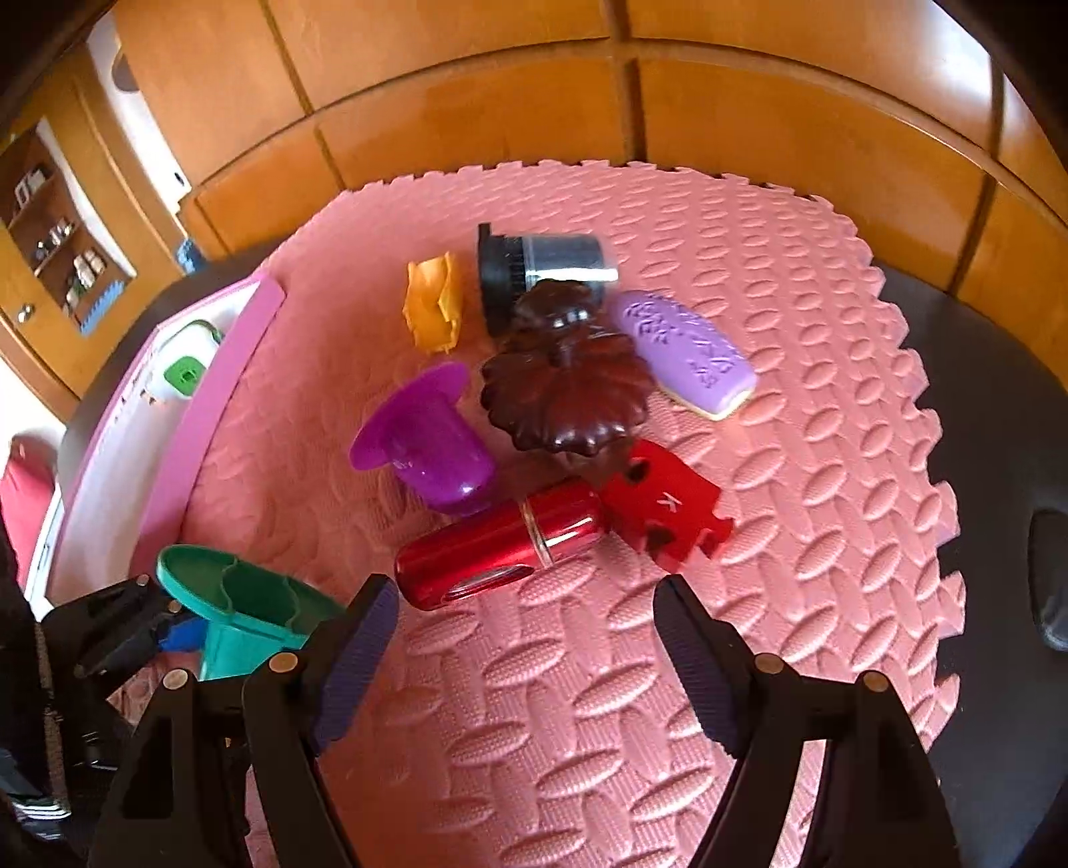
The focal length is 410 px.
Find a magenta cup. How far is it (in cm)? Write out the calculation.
Pixel: (417, 432)
Edge pixels: (401, 388), (436, 510)
Size in the image = sqrt((436 - 401)^2 + (510 - 388)^2) = 127 px
Actual size: about 4.5 cm
Distance from the camera = focal length * actual size / size in the image = 410 * 4.5 / 127 = 14.5 cm
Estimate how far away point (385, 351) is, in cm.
22.0
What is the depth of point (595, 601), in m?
0.135
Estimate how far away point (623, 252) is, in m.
0.231
